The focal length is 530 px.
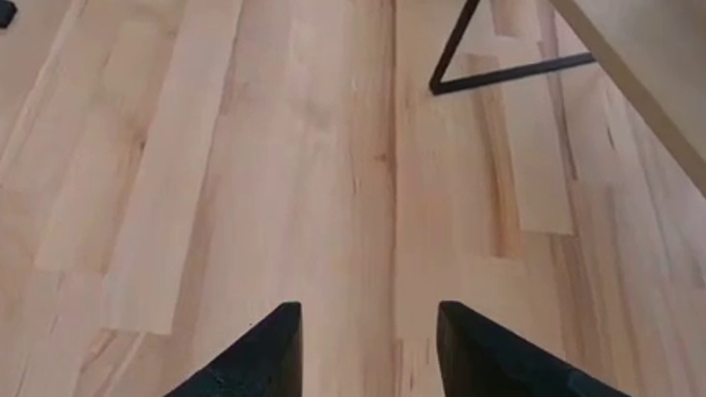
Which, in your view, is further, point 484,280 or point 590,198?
point 590,198

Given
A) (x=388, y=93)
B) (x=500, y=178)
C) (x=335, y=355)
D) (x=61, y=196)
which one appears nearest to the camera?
(x=335, y=355)

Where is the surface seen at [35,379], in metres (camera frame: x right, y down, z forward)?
(-0.179, 0.102, 0.282)

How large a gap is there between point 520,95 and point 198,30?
28.0 cm

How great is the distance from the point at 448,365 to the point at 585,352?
0.971 feet

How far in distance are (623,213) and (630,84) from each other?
168 mm

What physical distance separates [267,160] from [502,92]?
216mm

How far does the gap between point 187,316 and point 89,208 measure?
0.103m

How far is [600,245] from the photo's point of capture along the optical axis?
398 millimetres

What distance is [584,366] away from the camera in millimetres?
345

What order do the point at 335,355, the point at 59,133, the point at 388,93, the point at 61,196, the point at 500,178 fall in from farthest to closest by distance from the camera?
the point at 388,93 > the point at 500,178 > the point at 59,133 > the point at 61,196 > the point at 335,355

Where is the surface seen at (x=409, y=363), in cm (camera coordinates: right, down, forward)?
(3.5, 10.3, 32.6)

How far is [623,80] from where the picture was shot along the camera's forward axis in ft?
0.933

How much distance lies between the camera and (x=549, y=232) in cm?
39.7

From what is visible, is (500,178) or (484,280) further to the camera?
(500,178)

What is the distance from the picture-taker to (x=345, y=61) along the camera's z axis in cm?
45.6

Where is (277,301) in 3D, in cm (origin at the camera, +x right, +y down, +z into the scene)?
(-4.9, 6.6, 33.3)

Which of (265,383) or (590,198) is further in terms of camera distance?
(590,198)

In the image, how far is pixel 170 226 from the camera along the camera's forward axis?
1.140 feet

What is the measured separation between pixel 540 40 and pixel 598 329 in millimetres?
280

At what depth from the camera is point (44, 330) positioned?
0.298 metres

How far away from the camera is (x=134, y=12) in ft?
1.470

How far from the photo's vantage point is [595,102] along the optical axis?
479mm
